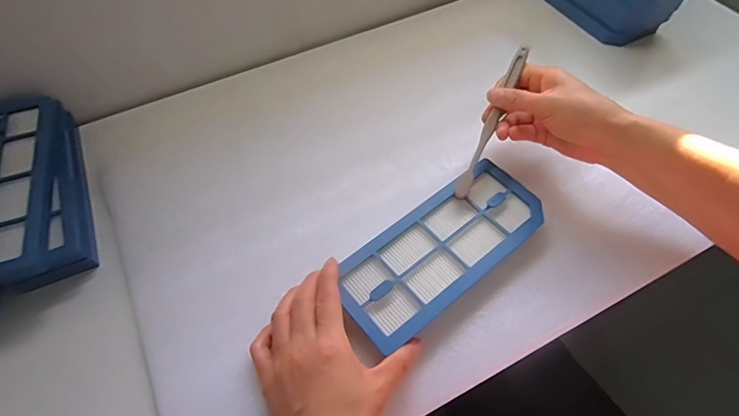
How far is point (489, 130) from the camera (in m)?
0.426
